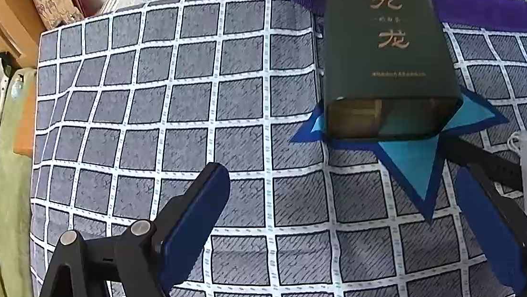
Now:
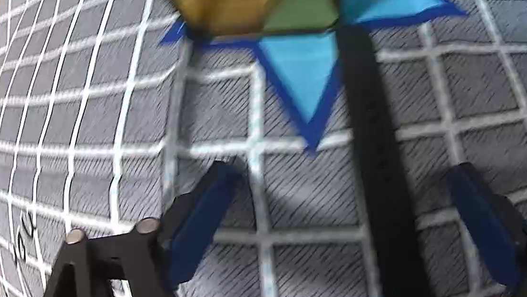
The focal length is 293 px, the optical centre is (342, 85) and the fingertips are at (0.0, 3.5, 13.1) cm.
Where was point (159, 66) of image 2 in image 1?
[297, 161]
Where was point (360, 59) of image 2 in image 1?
[448, 158]
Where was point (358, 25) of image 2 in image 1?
[443, 133]
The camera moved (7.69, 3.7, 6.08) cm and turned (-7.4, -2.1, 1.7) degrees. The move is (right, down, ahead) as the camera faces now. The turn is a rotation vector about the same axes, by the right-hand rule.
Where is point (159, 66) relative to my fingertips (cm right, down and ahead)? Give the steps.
Same point in image 1: (297, 161)
Lens distortion: too large to triangulate
Depth: about 13.6 cm
Right of the camera: about -9.9 cm
Down from the camera: about -1.0 cm
Offset = (right, down, depth) - fingertips = (-9.9, -1.0, 13.6) - (0.0, 3.5, 13.1) = (-9.9, -4.5, 0.5) cm
Between the fingers? no
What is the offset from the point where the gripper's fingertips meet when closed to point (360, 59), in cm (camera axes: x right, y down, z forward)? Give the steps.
Same point in image 1: (448, 158)
Lens distortion: too large to triangulate
Depth: about 13.6 cm
Right of the camera = (x - centre x) * depth / focal length = (360 - 342) * 13.6 / 293 = 0.8 cm
Down from the camera = (y - centre y) * depth / focal length = (59 - 85) * 13.6 / 293 = -1.2 cm
Offset = (right, down, depth) - fingertips = (0.8, -1.2, 13.6) - (0.0, 3.5, 13.1) = (0.8, -4.7, 0.5) cm
Between the fingers? no
